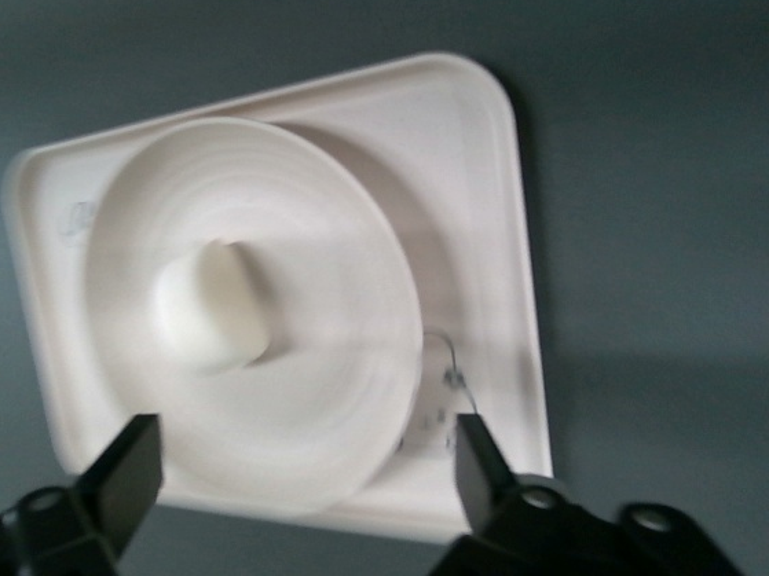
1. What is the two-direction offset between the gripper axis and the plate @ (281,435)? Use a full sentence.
The sideways and vertical offset from the gripper's axis to the plate @ (281,435) is 1.6 centimetres left and 5.9 centimetres down.
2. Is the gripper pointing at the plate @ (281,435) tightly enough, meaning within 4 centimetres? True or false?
false
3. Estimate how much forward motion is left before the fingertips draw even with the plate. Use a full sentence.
The along-axis distance from the fingertips to the plate works out to 12.6 centimetres.
